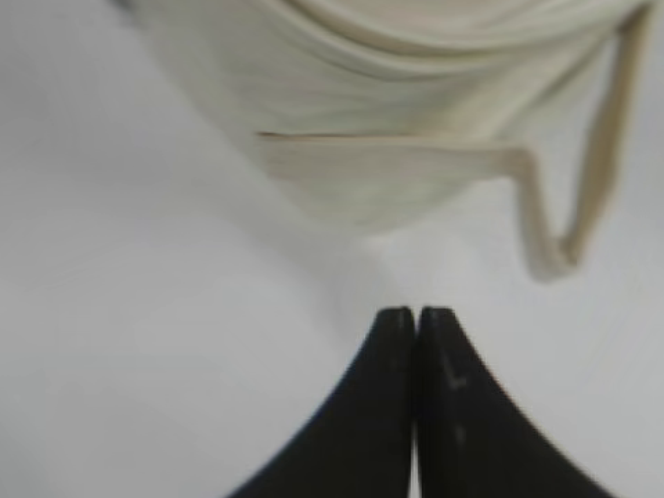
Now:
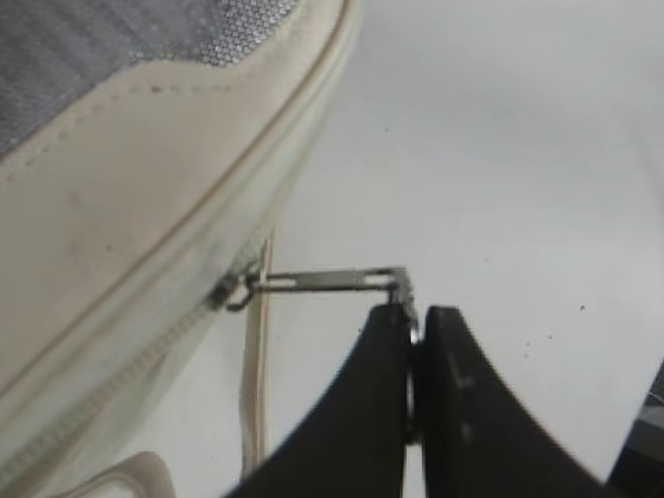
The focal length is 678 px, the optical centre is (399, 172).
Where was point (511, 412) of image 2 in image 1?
on the gripper
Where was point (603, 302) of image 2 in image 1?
out of view
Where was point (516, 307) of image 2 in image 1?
out of view
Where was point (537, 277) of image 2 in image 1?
out of view
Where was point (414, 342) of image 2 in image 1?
on the gripper
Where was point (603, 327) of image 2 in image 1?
out of view
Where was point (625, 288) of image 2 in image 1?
out of view
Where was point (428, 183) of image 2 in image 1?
out of view
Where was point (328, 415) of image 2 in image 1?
on the gripper
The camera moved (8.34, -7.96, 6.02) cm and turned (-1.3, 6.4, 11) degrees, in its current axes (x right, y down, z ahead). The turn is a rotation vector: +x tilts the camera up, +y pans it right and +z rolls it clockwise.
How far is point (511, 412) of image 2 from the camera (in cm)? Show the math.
In image 1: it moves with the camera, so can't triangulate
Depth ≈ 8.3 cm
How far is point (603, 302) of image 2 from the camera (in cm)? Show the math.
In image 1: out of view, so can't triangulate
Depth ≈ 27.1 cm
